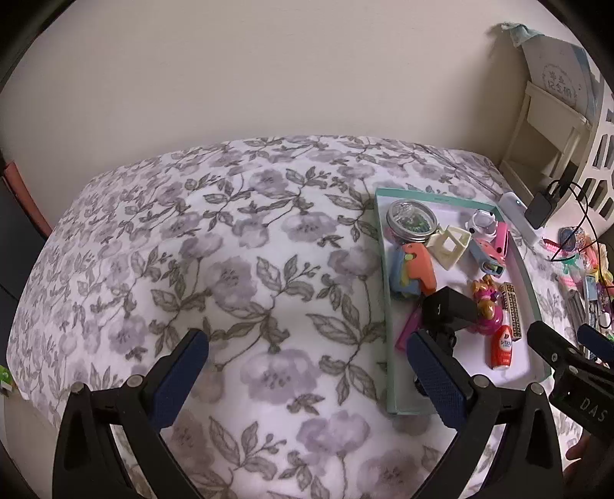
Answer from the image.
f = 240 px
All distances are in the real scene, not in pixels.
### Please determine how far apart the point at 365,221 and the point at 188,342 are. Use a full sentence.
Measured point to point, the point at 365,221 and the point at 188,342 are 28.7cm apart.

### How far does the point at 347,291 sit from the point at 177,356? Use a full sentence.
The straight-line distance between the point at 177,356 and the point at 347,291 is 21.0cm.

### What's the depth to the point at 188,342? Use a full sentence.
The point at 188,342 sits 8.9cm from the camera.

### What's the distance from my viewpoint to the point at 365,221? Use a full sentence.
The point at 365,221 sits 32.5cm from the camera.

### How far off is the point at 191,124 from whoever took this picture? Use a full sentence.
Relative to the camera, the point at 191,124 sits at a depth of 47.4cm.

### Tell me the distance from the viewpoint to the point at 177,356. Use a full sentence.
The estimated depth of the point at 177,356 from the camera is 7.8cm.

